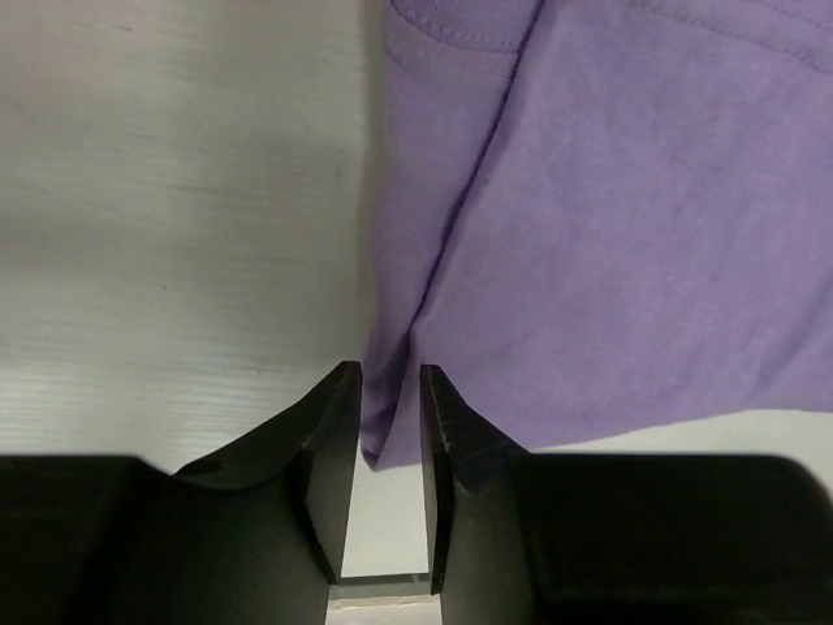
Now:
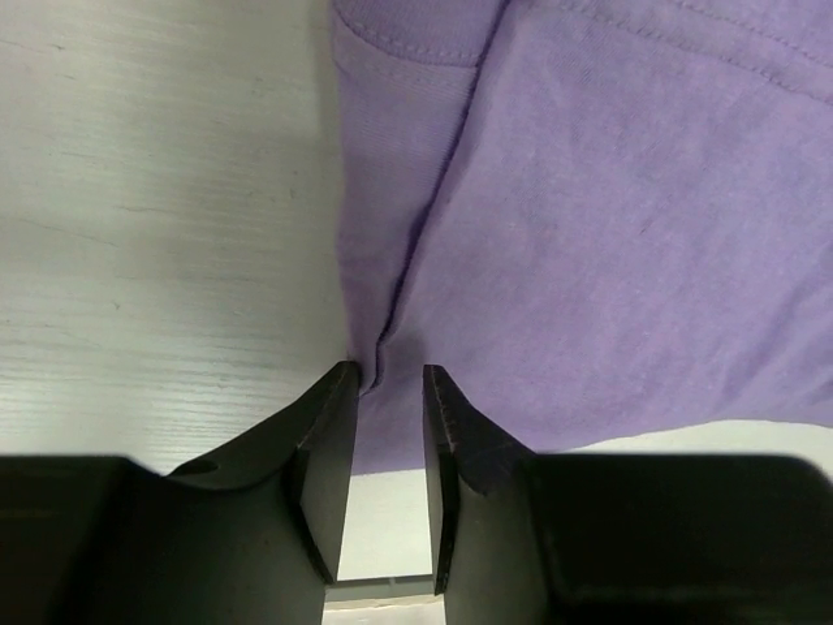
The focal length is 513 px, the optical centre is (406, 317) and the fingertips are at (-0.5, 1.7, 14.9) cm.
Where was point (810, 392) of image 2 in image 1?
out of view
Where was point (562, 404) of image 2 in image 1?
[598, 396]
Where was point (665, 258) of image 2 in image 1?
[697, 243]
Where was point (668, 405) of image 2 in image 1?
[702, 396]
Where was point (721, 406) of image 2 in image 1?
[754, 396]
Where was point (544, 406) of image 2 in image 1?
[580, 399]
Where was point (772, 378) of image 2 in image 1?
[805, 366]
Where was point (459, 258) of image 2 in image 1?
[495, 242]
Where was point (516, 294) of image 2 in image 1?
[551, 282]
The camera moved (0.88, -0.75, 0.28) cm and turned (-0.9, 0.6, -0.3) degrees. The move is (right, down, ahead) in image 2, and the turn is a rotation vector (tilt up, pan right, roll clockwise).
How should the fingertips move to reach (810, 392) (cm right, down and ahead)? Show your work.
Match in image 1: out of view, so can't triangulate
Estimated depth ≈ 19.7 cm
Right of the camera ≈ 15.7 cm
Down from the camera ≈ 2.9 cm
Offset = (right, down, depth) − fingertips = (15.7, 2.9, 19.7) − (-0.5, 1.7, 14.9) = (16.2, 1.2, 4.8) cm
Between the fingers? no
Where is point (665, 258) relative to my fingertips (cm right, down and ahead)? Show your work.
Match in image 1: (697, 243)
Lens distortion: small
Corrected for the turn = (697, 243) rotated by (0.9, -0.6, 0.3) degrees = (691, 237)
Parallax in x = 691 − 665 = 26 px
Pixels from centre = 691 − 406 = 285 px
Depth = (focal length × move right − pixels from centre × move ahead) ÷ parallax = (513 × 0.88 − 285 × 0.28) ÷ 26 = (451.44 − 79.8) ÷ 26 = 371.64 ÷ 26 = 14.3 cm
Right of the camera = (x − centre x) × depth ÷ focal length = (665 − 406) × 14.3 ÷ 513 = 7.2 cm
Down from the camera = (y − centre y) × depth ÷ focal length = (258 − 317) × 14.3 ÷ 513 = -1.6 cm
Offset = (right, down, depth) − fingertips = (7.2, -1.6, 14.3) − (-0.5, 1.7, 14.9) = (7.7, -3.3, -0.6) cm
Between the fingers? no
